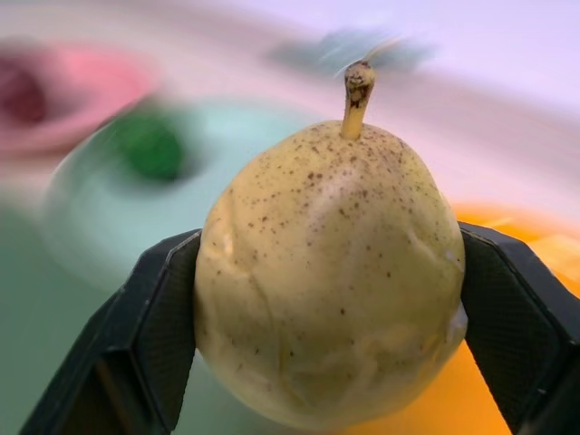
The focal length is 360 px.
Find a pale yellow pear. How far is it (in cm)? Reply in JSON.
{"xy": [330, 277], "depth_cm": 6.6}
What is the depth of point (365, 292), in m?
0.07
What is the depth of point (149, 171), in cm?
23.1
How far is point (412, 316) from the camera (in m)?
0.07
